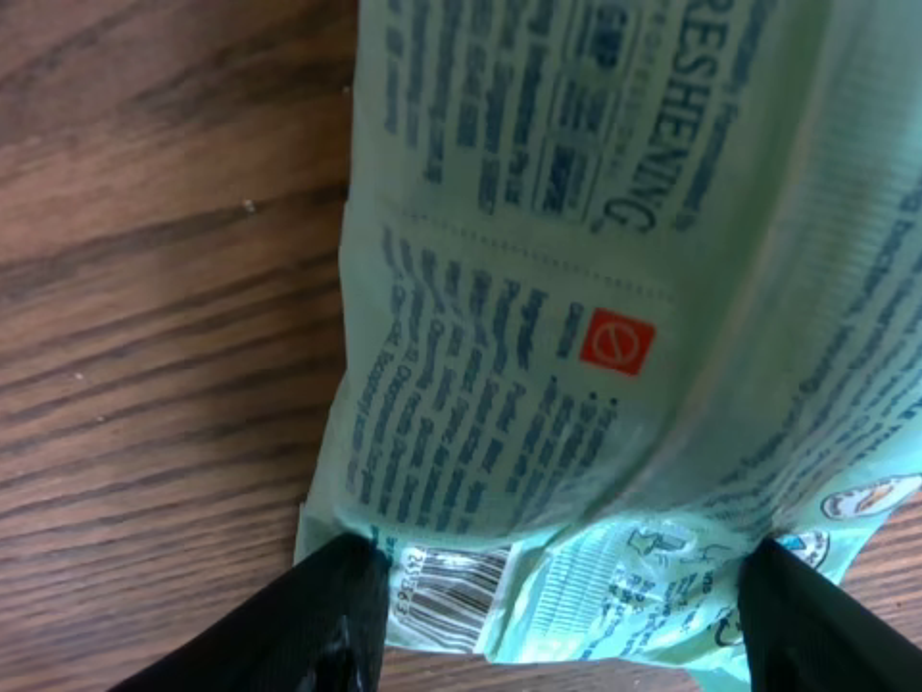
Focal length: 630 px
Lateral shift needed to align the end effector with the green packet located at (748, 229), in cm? Right by 2.0 centimetres
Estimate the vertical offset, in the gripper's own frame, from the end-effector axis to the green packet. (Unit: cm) Up by 5.6 centimetres
